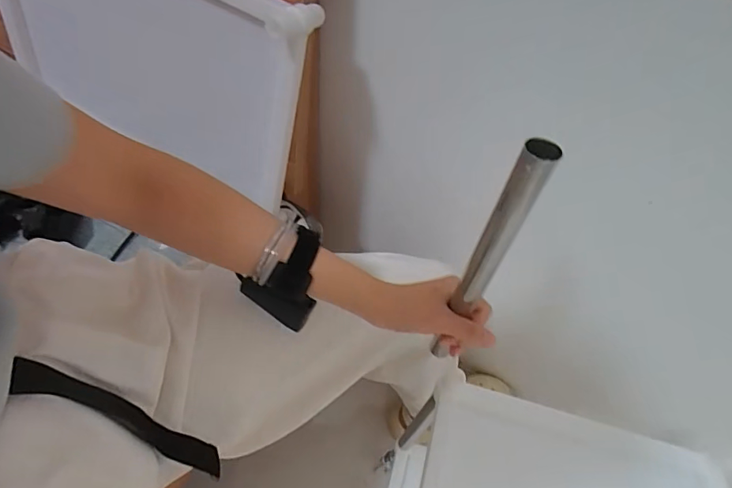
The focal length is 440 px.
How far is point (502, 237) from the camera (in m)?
0.343
